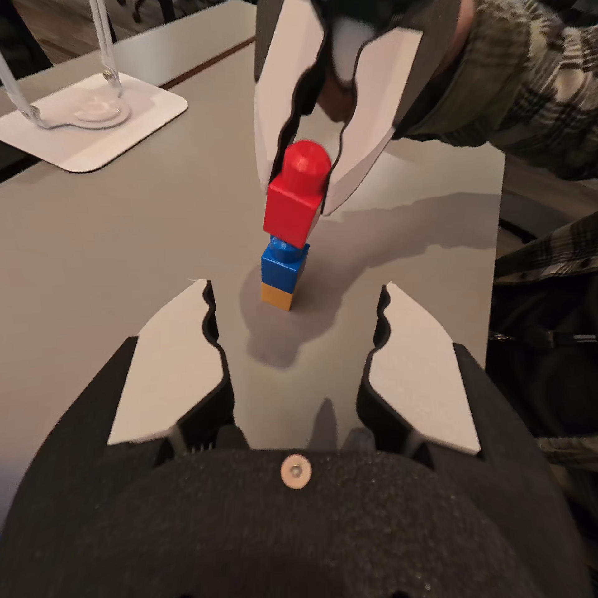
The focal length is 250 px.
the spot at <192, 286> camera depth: 11cm
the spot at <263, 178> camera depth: 15cm
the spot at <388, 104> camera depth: 13cm
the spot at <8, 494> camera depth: 17cm
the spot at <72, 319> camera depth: 23cm
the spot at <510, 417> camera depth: 6cm
